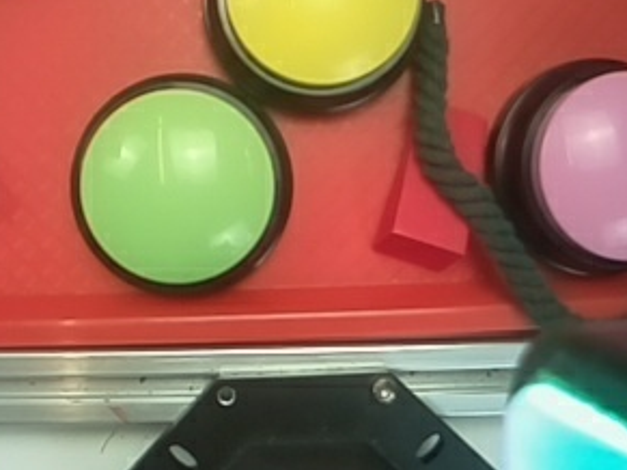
What is the depth value of the surface at (483,5)?

approximately 11.5 inches

how far between the surface at (212,42) and the surface at (220,341)

approximately 4.7 inches

Next, the distance between the surface at (483,5) and the surface at (561,14).

approximately 1.3 inches

